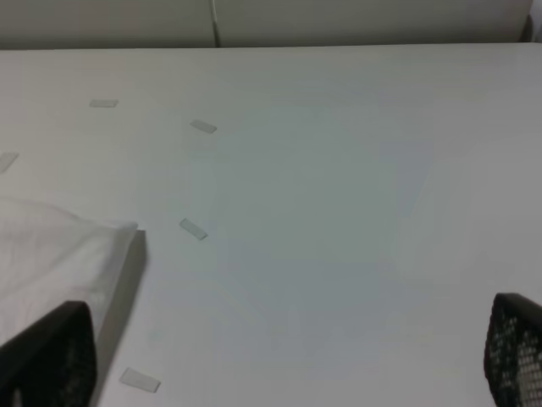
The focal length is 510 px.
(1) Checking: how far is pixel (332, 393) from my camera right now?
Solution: About 32.2 centimeters from the camera.
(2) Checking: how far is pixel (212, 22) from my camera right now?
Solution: About 64.1 centimeters from the camera.
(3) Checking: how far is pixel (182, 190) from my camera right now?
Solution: About 46.3 centimeters from the camera.
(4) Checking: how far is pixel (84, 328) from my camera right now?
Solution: About 11.2 centimeters from the camera.
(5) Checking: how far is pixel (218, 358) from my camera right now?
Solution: About 34.3 centimeters from the camera.
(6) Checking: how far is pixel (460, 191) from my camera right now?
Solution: About 44.3 centimeters from the camera.
